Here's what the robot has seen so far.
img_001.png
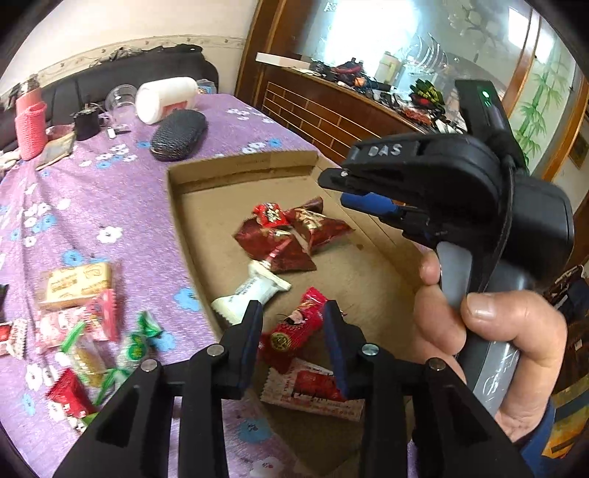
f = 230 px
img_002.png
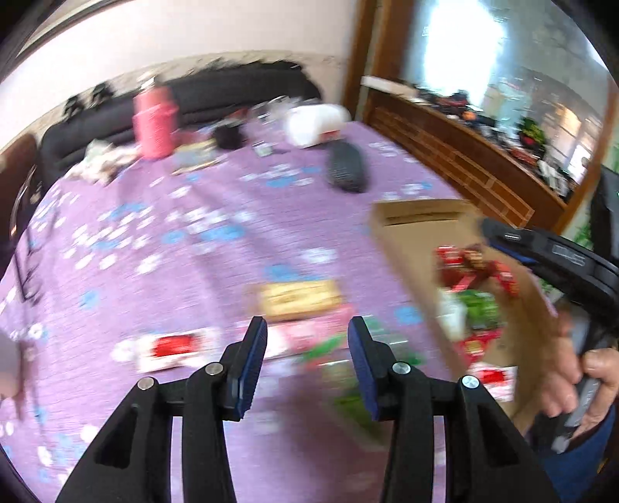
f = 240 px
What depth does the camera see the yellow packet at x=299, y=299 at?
8.0 inches

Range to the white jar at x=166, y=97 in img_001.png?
11.4 inches

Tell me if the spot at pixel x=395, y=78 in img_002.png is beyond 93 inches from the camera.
no

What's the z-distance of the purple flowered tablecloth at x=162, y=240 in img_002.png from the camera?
9.5 inches

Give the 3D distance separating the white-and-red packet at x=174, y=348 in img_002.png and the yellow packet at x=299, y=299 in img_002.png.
4.6 inches

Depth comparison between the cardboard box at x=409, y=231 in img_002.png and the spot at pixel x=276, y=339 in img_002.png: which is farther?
the cardboard box at x=409, y=231 in img_002.png

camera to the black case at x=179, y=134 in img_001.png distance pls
10.1 inches

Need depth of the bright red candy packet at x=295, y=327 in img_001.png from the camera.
5.8 inches

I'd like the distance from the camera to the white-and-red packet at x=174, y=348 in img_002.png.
6.5 inches

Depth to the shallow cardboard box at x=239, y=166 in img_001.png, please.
9.7 inches

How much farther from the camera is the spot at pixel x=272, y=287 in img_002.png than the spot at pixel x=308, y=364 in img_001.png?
2.6 inches

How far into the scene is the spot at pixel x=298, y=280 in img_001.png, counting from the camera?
7.7 inches

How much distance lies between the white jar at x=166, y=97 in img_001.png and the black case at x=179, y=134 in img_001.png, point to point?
5.3 inches

